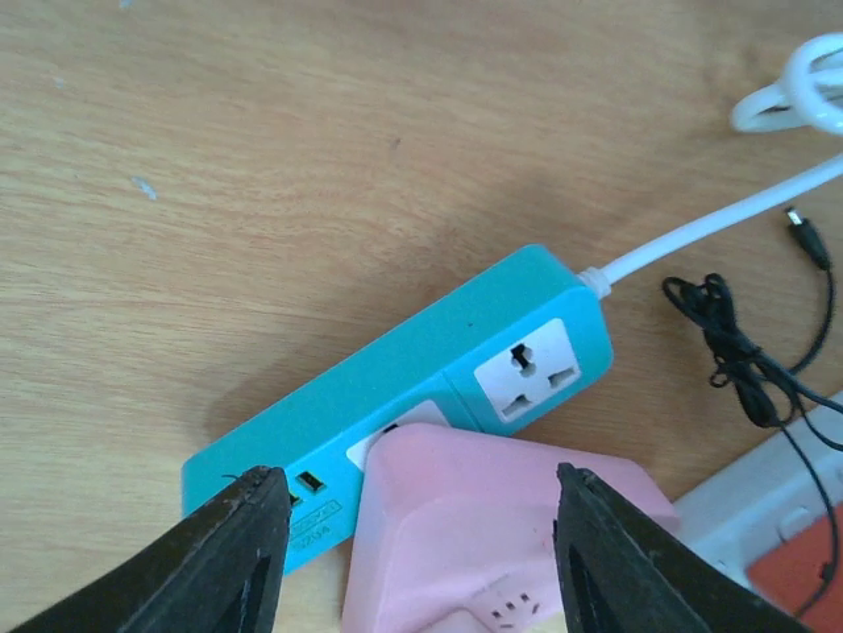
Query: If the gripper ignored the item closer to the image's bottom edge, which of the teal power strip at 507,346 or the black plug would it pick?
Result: the black plug
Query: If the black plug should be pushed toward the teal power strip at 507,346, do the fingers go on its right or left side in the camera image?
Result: right
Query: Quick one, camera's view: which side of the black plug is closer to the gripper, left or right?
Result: left
